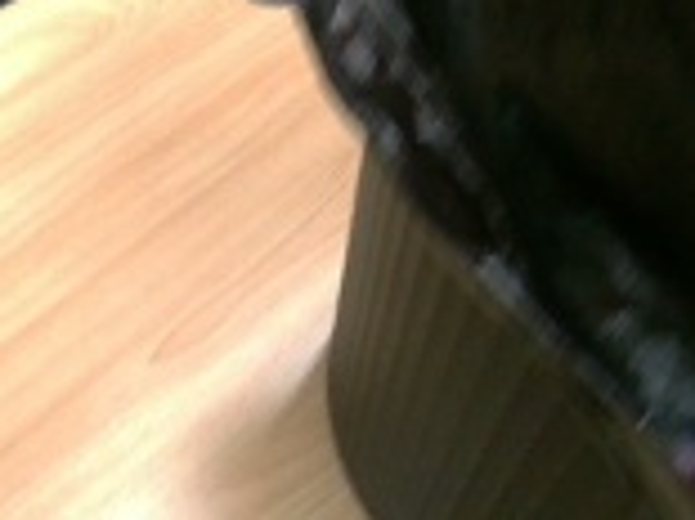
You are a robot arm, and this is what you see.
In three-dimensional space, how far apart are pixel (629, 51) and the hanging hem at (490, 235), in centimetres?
4.6 cm.
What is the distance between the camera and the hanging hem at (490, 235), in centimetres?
19.0 cm.
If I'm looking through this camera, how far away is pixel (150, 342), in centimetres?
37.6 cm.
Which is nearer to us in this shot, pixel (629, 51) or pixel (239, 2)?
Pixel (629, 51).
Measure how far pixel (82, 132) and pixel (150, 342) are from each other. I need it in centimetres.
12.5 cm.
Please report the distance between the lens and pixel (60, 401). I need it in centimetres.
35.2 cm.
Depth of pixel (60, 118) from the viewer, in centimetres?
44.7 cm.
